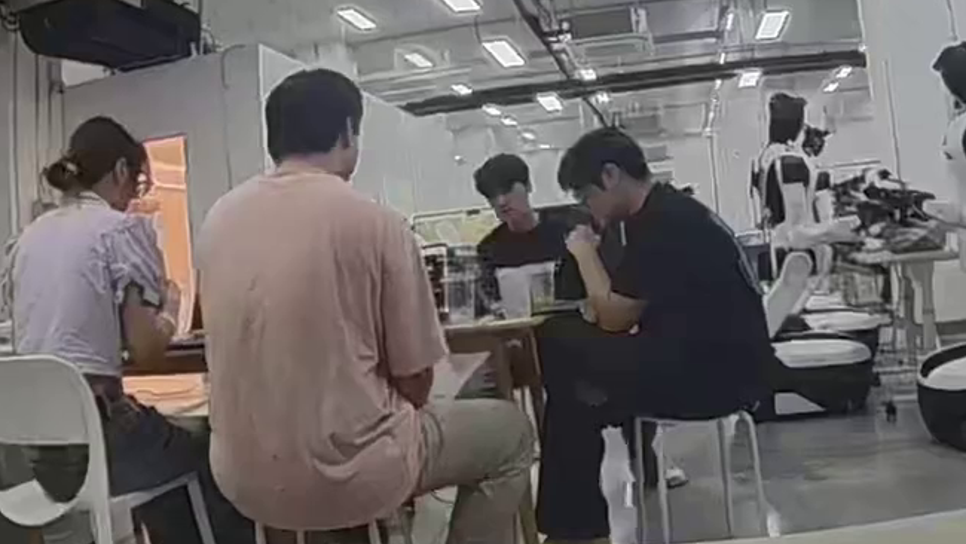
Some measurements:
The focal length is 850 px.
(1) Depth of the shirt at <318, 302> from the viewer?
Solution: 1.52 metres
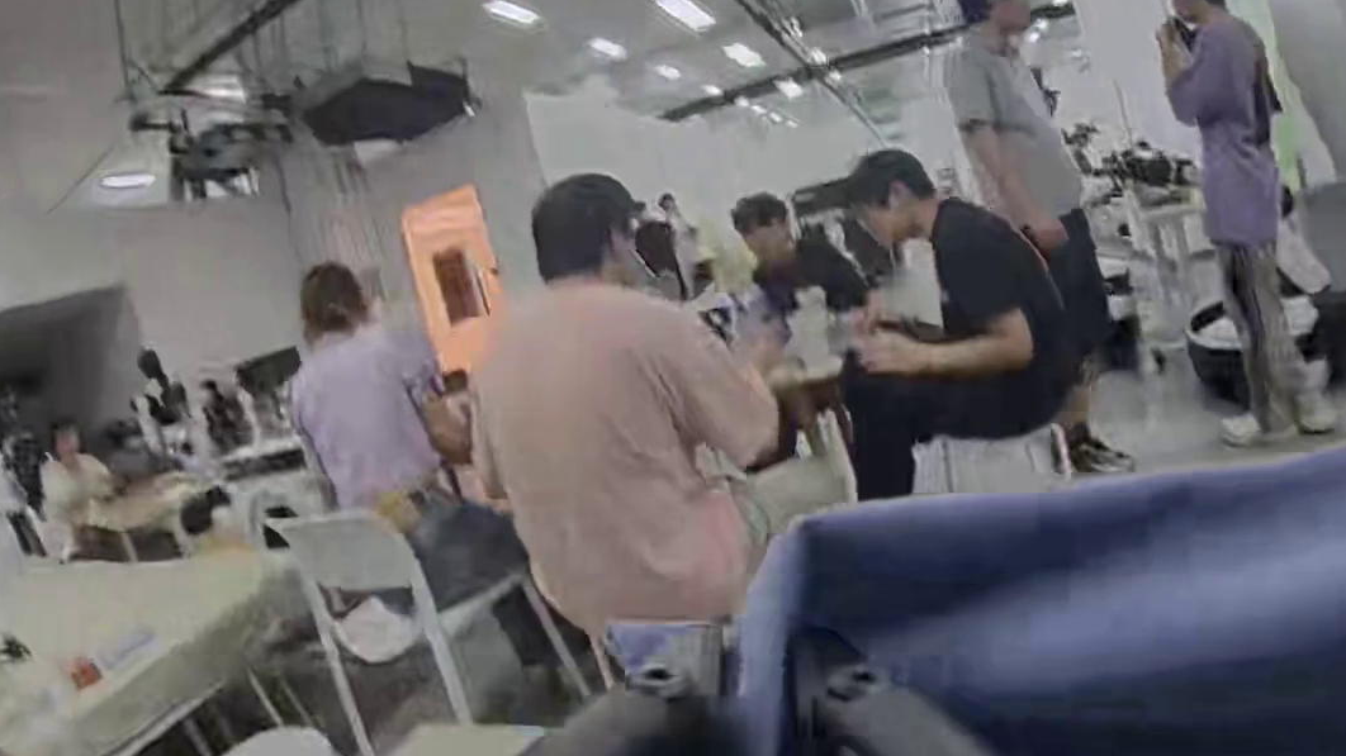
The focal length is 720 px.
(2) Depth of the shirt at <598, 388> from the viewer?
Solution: 1.23 metres
